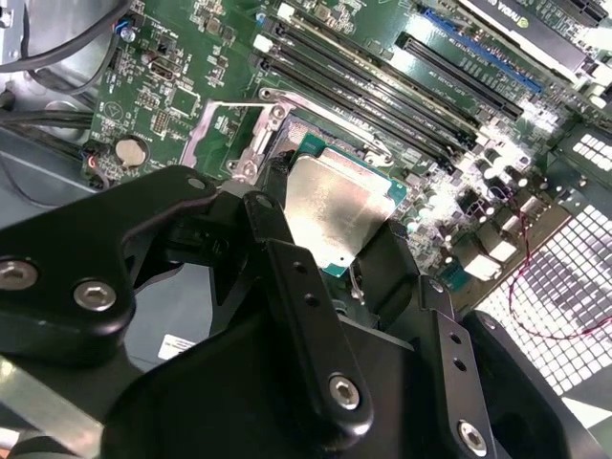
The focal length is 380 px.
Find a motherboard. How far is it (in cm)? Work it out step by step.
Location: (434, 100)
Opposite edges: (92, 140), (557, 140)
Size in pixels = 557 - 92 = 465 px
Physical size ≈ 32.0 cm
Distance = focal length × physical size / size in pixels = 380 × 32.0 / 465 = 26.2 cm
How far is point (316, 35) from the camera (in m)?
0.22
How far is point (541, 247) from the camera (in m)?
0.26
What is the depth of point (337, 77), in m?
0.23
